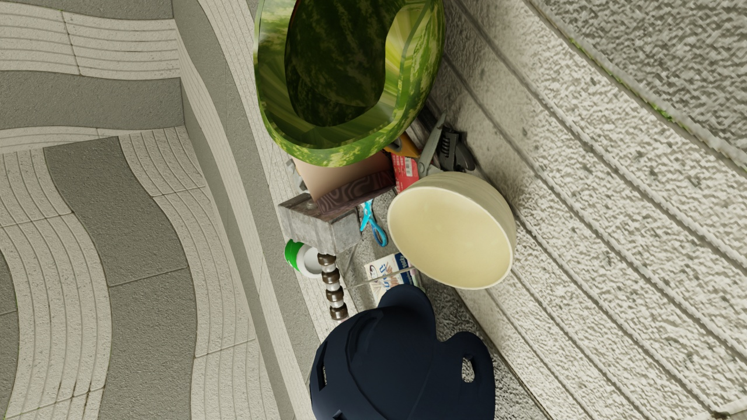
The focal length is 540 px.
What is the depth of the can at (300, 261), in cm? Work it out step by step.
Opposite edges: (284, 252), (321, 267)
Actual span ≈ 9.5 cm
Span in the image = √((321 - 284)² + (267 - 252)²) = 40 px
Distance from the camera = focal length · actual span / span in the image = 540 · 9.5 / 40 = 128.2 cm
